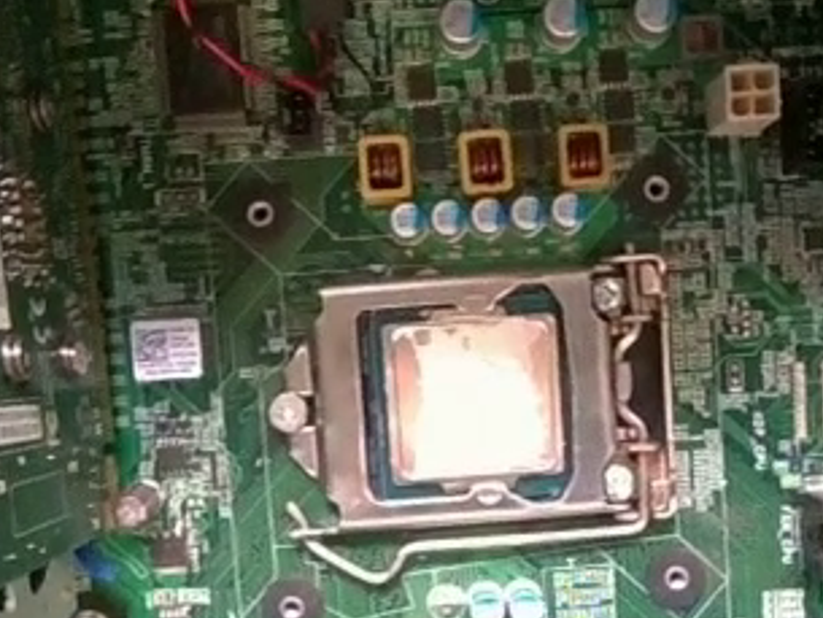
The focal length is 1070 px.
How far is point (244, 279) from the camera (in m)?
0.20
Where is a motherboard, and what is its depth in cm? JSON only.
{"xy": [238, 260], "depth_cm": 20.1}
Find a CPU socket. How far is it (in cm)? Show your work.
Position in the image: (449, 400)
Edges: (280, 430), (669, 391)
Apparent size = √((669 − 280)² + (430 − 391)²) = 391 px
Physical size ≈ 7.4 cm
Depth = focal length × physical size / apparent size = 1070 × 7.4 / 391 = 20.3 cm
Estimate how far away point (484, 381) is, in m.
0.20
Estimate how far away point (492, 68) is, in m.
0.20
